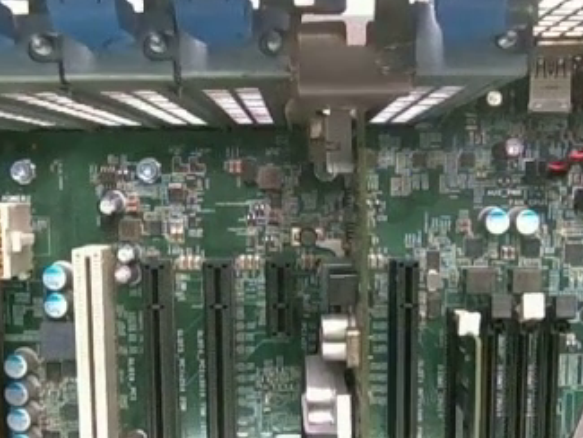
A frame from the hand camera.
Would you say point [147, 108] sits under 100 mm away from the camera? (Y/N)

N

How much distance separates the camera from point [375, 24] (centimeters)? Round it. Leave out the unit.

12

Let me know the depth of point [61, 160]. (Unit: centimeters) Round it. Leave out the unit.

24

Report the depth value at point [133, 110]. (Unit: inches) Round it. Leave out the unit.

7

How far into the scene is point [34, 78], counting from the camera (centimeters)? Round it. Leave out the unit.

13

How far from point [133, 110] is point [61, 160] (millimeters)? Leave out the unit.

70

